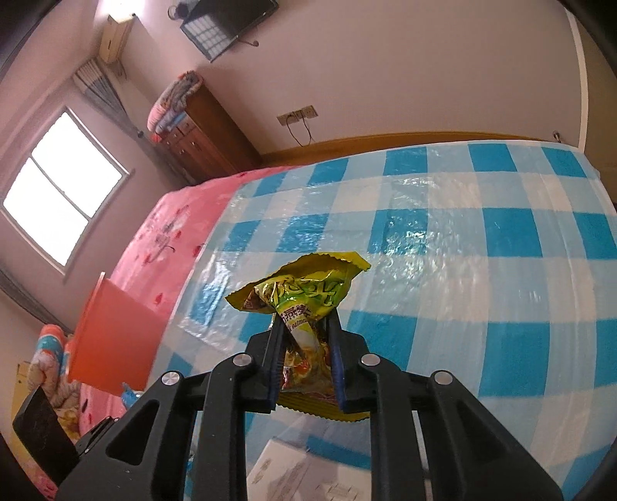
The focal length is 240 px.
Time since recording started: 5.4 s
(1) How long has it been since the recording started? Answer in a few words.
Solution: 5.4 s
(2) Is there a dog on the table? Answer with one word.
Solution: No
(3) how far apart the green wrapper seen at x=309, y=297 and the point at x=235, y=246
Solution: 254 millimeters.
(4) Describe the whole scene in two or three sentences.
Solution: A black gripper is around a shiny green and yellow packet above a table with a blue and white checked cover. Behind the table are a pink-covered surface, a wooden cabinet and a bright window. A screen is mounted high on the plain wall, and the view is tilted.
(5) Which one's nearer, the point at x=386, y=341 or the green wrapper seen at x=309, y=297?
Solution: The green wrapper seen at x=309, y=297.
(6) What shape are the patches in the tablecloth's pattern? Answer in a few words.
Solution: Squares and rectangles
